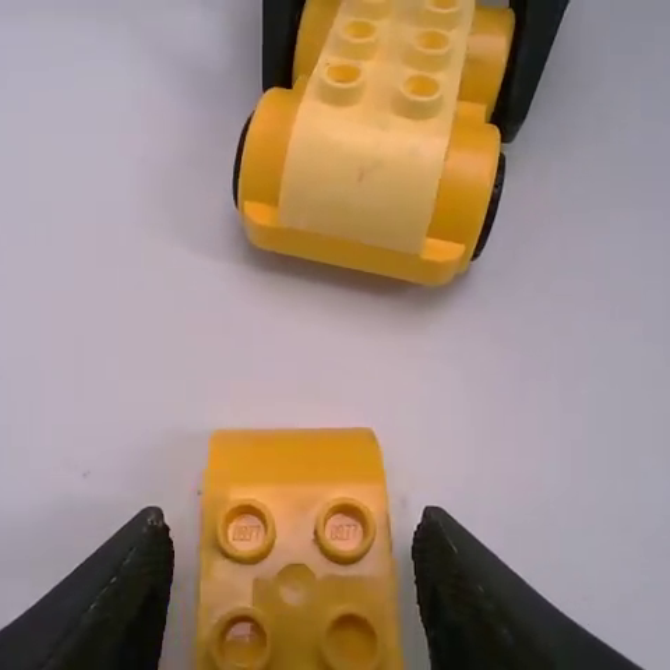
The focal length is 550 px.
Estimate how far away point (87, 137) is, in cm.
16.6
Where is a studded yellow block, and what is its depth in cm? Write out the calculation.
Location: (298, 571)
Opposite edges: (200, 549), (391, 549)
Span in the image = 391 - 200 = 191 px
Real span ~ 3.0 cm
Distance = focal length * real span / span in the image = 550 * 3.0 / 191 = 8.6 cm
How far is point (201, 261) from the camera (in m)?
0.143
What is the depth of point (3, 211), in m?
0.152
